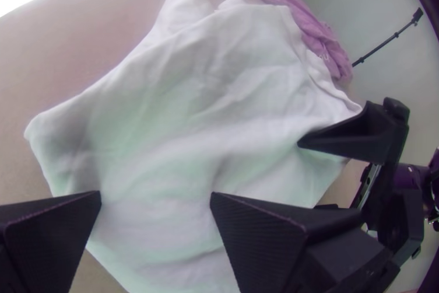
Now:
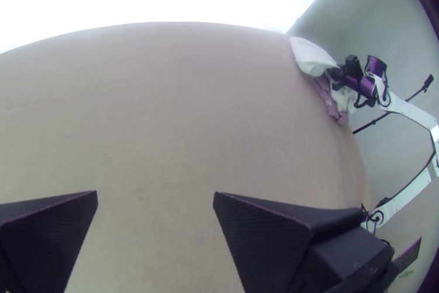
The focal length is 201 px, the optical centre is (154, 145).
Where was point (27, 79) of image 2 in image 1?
out of view
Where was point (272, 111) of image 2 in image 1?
hidden
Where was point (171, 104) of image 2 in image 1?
hidden
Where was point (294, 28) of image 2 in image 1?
out of view
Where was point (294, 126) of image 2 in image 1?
hidden
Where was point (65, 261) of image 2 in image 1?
on the gripper
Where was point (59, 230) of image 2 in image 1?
on the gripper
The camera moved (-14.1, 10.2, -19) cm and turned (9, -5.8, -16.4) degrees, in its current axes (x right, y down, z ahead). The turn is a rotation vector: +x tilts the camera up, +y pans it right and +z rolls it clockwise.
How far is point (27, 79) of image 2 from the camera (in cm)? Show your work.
In image 1: out of view, so can't triangulate
Depth: about 26.3 cm
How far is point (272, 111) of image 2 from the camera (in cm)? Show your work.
In image 1: hidden, so can't triangulate
Depth: about 35.6 cm
